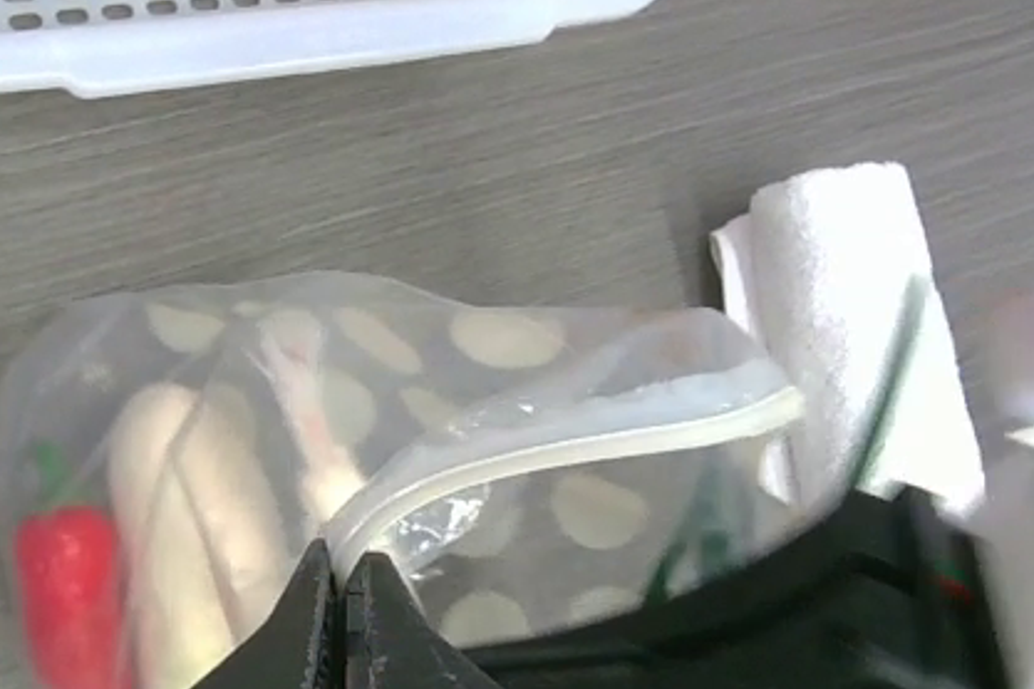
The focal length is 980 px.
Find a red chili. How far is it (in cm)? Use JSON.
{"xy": [68, 551], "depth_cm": 29.9}
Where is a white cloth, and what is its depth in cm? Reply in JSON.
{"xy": [824, 254], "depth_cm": 37.9}
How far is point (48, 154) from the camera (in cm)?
33.2
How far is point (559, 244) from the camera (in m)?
0.40
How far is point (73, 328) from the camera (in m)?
0.33
